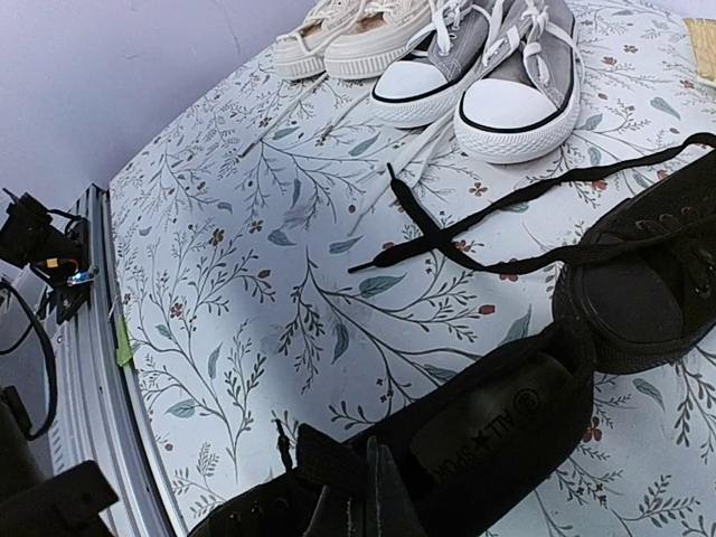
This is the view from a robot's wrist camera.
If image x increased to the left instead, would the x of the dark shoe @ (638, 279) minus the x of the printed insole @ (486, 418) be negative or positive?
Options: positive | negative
negative
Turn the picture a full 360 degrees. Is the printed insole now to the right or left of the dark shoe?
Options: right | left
left
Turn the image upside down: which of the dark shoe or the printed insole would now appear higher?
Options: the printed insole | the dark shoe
the printed insole
